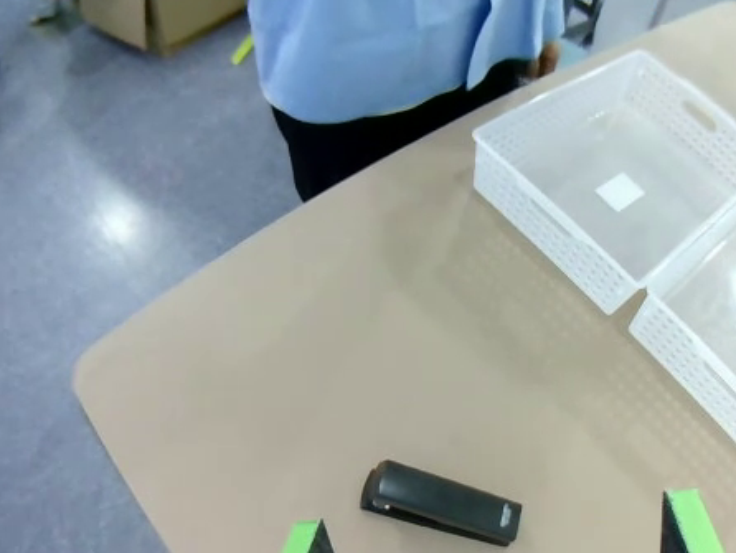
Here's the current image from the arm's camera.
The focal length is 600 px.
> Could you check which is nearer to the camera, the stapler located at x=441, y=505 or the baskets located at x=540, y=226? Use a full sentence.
The stapler located at x=441, y=505 and the baskets located at x=540, y=226 differ in depth, and the closer of them is the stapler.
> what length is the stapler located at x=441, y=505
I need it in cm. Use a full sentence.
From one end to the other, the stapler located at x=441, y=505 is roughly 11.7 centimetres.
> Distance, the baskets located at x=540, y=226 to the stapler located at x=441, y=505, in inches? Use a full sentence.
The distance of the baskets located at x=540, y=226 from the stapler located at x=441, y=505 is about 10.9 inches.
